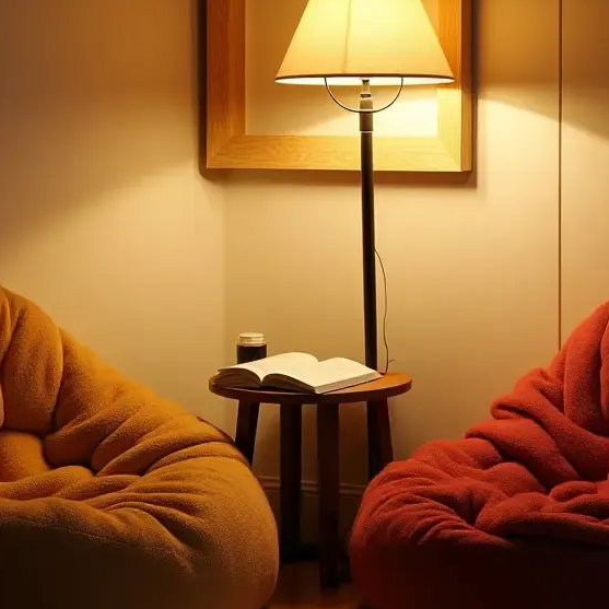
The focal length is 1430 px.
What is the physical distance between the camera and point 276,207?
380cm

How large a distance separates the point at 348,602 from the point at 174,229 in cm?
112

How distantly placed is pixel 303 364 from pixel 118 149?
75cm

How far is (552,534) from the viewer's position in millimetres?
2630

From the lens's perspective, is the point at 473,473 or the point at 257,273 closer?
the point at 473,473

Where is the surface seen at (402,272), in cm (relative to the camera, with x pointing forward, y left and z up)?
(367, -25, 8)

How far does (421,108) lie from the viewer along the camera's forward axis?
11.9ft

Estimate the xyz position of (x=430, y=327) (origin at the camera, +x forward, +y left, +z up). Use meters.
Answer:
(3.65, -0.32, -0.06)

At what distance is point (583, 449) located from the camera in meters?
3.18

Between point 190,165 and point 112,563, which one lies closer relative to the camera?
point 112,563

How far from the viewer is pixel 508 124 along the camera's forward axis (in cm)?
352

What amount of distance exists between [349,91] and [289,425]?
876 mm

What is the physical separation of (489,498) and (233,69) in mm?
1395

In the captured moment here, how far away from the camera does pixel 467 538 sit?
8.81 ft

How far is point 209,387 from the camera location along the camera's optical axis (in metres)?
3.52

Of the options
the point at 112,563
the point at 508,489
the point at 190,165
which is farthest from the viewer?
the point at 190,165

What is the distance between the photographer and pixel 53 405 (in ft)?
10.5

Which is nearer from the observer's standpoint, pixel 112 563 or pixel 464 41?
pixel 112 563

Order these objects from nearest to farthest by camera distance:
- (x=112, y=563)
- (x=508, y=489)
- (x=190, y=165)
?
(x=112, y=563), (x=508, y=489), (x=190, y=165)

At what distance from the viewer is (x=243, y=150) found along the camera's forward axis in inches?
148

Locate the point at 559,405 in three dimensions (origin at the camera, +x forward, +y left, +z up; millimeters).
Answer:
(3290, -583, -230)

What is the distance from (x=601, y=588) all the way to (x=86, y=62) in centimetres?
177

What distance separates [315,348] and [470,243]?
52cm
